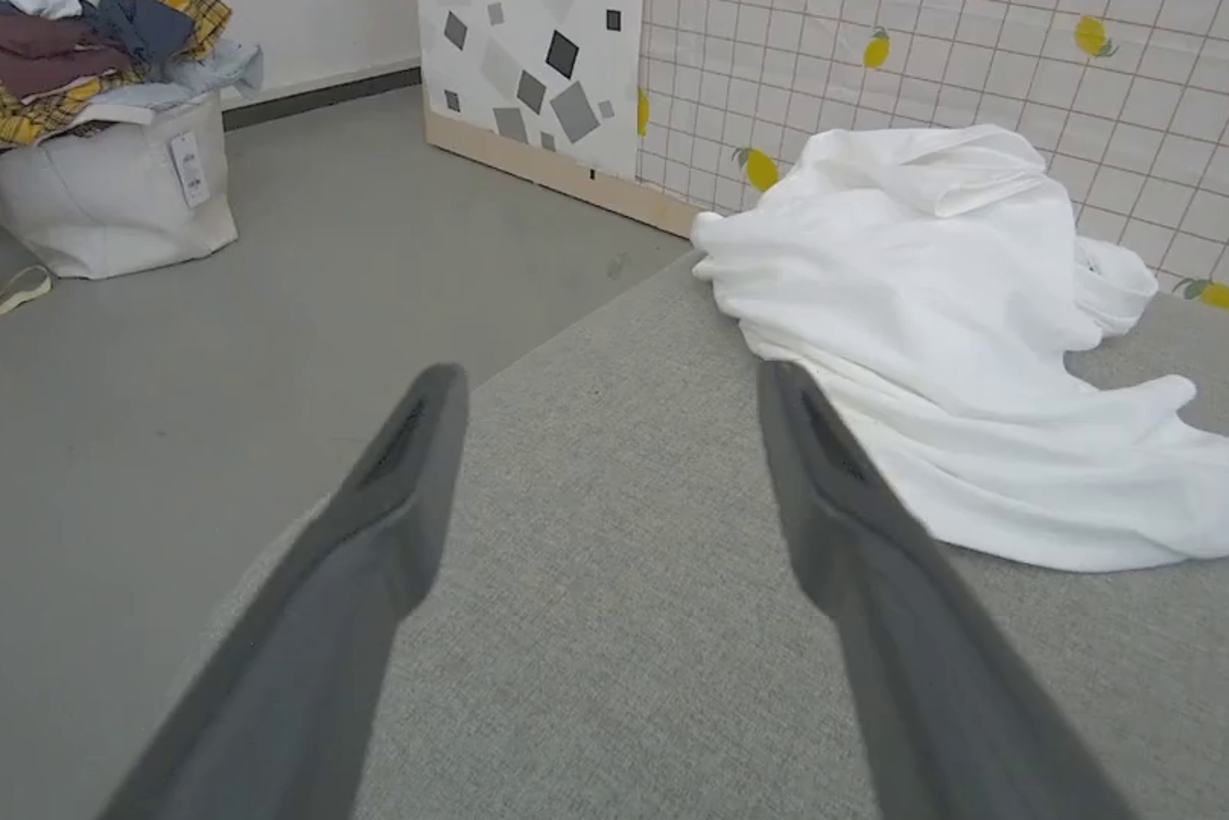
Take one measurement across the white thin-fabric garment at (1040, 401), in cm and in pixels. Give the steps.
Real size ≈ 28.2 cm
Edge pixels: (802, 157), (1191, 557)
Size in pixels = √((1191 - 802)² + (557 - 157)²) = 558 px
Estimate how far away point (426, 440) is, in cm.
9.6
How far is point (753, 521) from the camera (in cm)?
29.2
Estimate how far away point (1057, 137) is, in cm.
88.1
